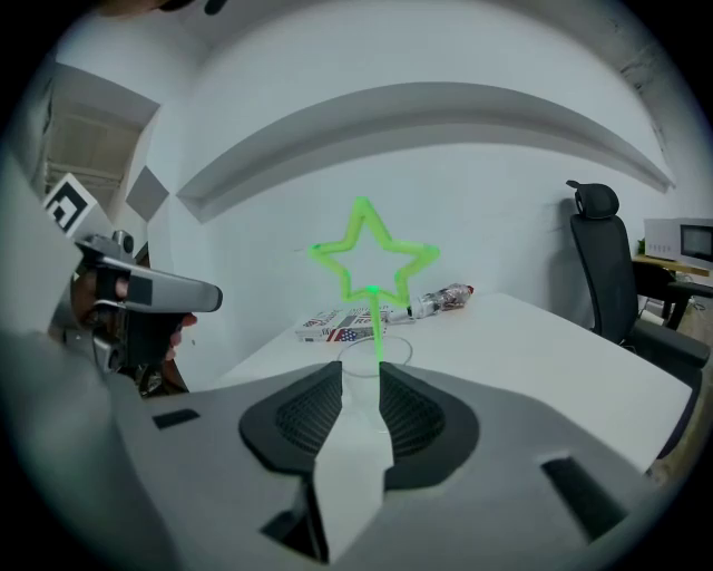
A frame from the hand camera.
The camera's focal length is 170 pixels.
1. Please report the distance between the lens and the surface at (371, 177). Give it in cm. No need to be exact.
Approx. 56 cm
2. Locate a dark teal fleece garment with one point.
I can't find the dark teal fleece garment in this picture.
3. Locate the green star stick with one point.
(369, 263)
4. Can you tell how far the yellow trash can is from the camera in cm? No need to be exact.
I'd need a view that shows the yellow trash can, and this one doesn't.
5. what depth is the surface at (462, 281) at
Give it in cm. No need to be exact.
Approx. 55 cm
